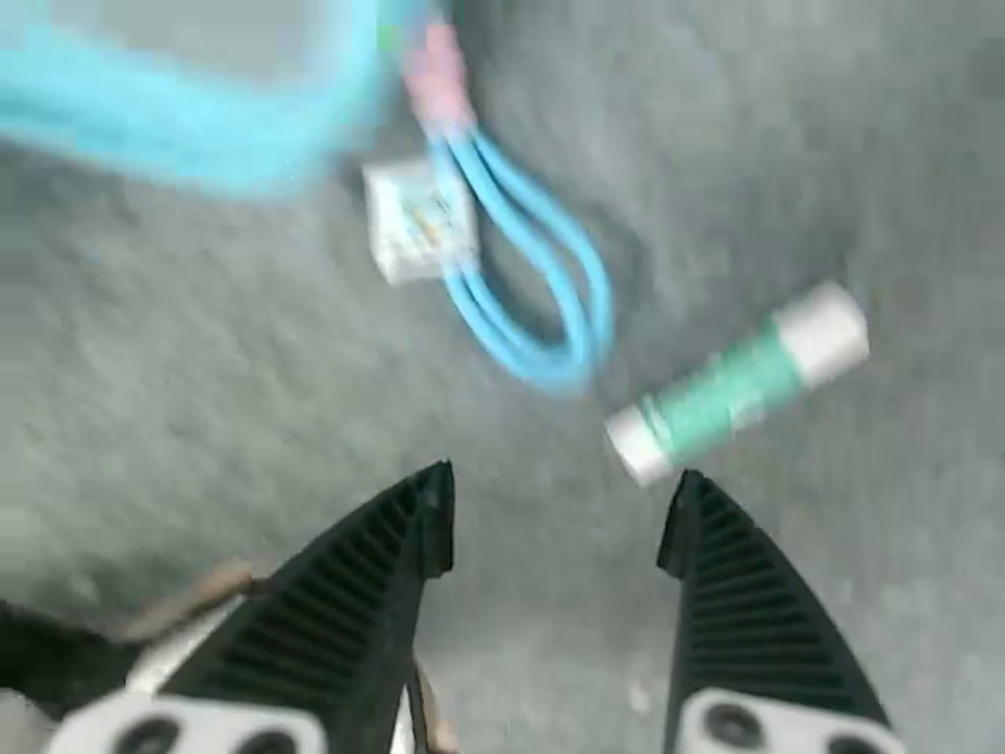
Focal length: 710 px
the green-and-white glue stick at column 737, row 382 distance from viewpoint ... 23.2 cm
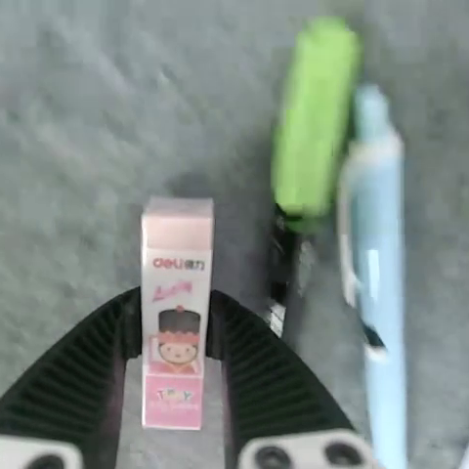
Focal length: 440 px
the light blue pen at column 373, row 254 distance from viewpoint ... 11.8 cm
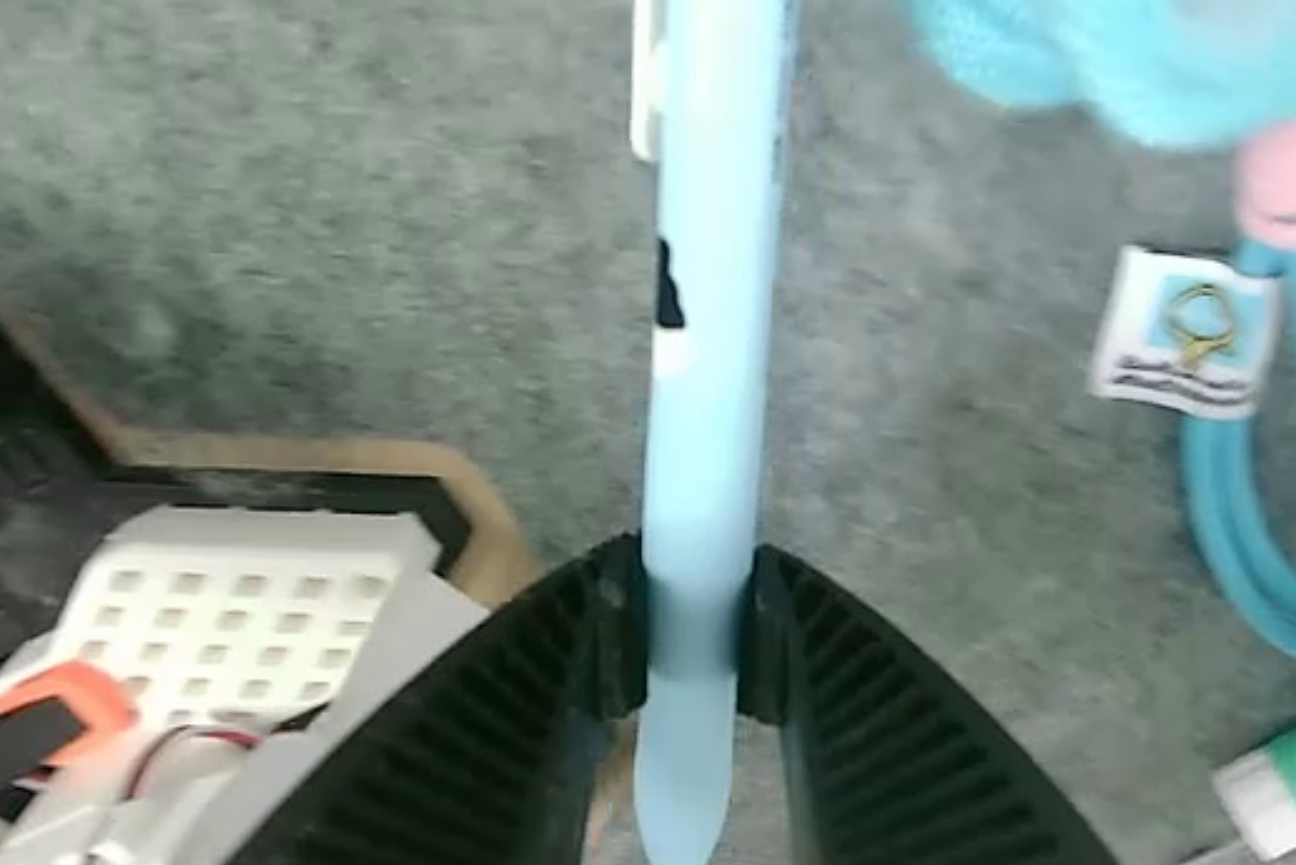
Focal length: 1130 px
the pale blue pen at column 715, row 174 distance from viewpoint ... 10.7 cm
